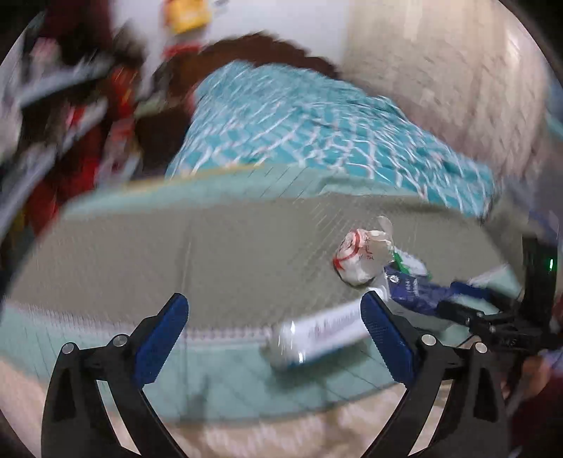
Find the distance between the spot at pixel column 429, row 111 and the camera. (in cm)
About 106 centimetres
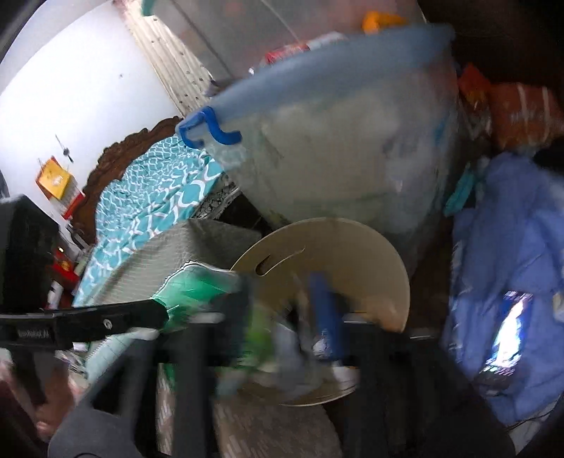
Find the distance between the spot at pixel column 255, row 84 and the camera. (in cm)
About 14 centimetres
